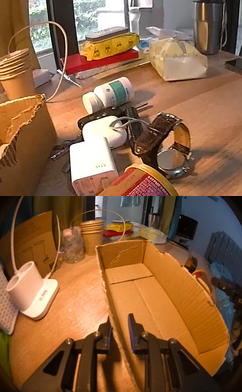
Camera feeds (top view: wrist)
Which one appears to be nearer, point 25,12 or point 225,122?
point 225,122

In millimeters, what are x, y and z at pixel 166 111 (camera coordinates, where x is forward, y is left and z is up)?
(322, -69, -20)

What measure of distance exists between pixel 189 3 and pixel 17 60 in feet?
8.075

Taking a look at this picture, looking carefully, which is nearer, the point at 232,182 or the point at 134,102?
the point at 232,182

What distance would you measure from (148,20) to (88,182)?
2.311m

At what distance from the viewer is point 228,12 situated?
37.55 inches

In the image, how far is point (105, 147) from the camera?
8.84 inches

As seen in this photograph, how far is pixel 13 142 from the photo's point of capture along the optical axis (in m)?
0.188

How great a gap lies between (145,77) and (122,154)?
235 millimetres

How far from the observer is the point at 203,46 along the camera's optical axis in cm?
55.6

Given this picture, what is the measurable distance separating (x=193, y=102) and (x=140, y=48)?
27.4 centimetres

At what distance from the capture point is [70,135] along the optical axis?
30.2cm

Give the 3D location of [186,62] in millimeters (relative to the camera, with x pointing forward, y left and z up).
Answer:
(396, -123, 72)

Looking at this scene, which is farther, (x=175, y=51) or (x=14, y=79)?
(x=175, y=51)

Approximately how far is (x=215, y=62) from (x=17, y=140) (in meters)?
0.478

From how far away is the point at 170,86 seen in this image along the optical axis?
39.7 centimetres

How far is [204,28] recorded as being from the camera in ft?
1.745

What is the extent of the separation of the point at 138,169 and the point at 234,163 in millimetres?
129

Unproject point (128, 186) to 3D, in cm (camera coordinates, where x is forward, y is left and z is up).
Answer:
(13.4, -0.4, -5.9)

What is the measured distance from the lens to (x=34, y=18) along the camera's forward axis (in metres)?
2.243

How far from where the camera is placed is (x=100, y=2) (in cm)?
236.6

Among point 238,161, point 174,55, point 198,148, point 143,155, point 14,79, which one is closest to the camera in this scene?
point 143,155

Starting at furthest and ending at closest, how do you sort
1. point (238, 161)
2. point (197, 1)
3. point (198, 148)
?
point (197, 1) > point (198, 148) > point (238, 161)
